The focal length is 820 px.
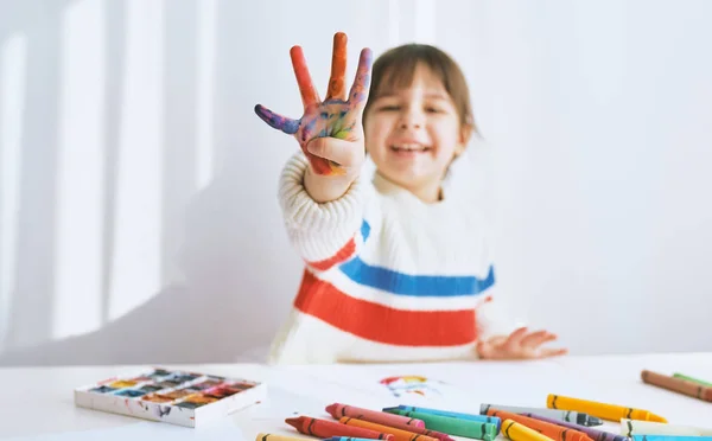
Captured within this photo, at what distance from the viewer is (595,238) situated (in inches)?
52.7

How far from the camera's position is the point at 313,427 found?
59 centimetres

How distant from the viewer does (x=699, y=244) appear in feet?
4.48

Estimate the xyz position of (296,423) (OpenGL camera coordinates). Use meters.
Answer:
(-0.04, -0.15, -0.60)

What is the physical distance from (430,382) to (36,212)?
627mm

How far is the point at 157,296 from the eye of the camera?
46.3 inches

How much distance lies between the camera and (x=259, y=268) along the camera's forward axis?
3.99ft

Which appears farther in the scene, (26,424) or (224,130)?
(224,130)

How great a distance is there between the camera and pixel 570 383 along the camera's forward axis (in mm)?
803

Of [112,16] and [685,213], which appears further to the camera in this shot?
[685,213]

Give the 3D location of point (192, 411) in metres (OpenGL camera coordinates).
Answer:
(-0.12, -0.14, -0.60)

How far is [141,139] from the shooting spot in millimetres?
1145

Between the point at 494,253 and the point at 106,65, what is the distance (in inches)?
25.5

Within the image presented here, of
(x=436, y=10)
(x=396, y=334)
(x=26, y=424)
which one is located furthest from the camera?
(x=436, y=10)

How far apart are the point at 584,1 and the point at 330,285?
0.67 metres

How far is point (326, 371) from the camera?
83cm

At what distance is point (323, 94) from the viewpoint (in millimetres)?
1221

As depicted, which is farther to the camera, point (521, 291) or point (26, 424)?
point (521, 291)

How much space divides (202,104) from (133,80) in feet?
0.33

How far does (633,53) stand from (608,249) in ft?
1.06

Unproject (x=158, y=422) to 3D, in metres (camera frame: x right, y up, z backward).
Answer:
(-0.15, -0.15, -0.62)

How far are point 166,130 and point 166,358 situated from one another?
33 centimetres

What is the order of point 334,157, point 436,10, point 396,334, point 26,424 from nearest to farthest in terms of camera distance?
point 26,424, point 334,157, point 396,334, point 436,10
